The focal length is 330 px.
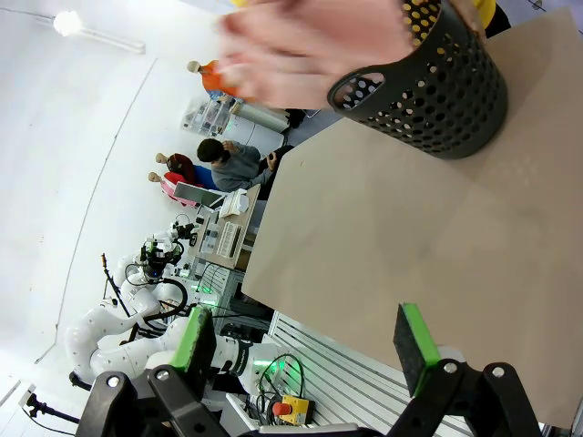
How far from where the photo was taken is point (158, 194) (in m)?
4.469

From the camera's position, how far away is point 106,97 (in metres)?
4.027

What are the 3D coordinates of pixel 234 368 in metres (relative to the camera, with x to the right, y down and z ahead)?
(-0.196, 0.486, 1.030)

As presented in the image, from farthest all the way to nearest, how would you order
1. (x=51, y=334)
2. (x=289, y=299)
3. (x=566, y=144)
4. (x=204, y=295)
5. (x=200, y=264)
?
(x=51, y=334) → (x=200, y=264) → (x=204, y=295) → (x=289, y=299) → (x=566, y=144)

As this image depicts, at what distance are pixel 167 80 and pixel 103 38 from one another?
1288 mm

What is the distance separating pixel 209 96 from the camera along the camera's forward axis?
475.8cm

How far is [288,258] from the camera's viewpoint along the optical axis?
967 mm

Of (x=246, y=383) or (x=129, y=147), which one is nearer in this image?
(x=246, y=383)

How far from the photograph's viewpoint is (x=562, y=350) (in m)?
0.244

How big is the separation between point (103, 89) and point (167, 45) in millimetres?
1148

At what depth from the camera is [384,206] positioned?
24.85 inches

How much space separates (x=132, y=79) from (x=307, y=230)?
463.8cm

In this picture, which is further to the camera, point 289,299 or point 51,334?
point 51,334

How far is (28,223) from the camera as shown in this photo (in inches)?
138.71

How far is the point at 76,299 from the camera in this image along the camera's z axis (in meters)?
3.834

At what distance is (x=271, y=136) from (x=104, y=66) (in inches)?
115.01

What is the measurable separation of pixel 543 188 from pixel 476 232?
116 mm

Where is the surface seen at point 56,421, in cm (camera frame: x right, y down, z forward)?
(-248.1, 207.4, 236.4)

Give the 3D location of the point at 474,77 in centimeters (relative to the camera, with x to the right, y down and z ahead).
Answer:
(23.1, -18.7, 34.8)

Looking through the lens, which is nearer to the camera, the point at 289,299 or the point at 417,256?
the point at 417,256

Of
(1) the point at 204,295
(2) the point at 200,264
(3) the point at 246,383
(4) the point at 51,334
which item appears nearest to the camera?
(3) the point at 246,383

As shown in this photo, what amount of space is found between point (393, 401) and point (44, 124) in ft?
16.758

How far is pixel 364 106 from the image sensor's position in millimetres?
385
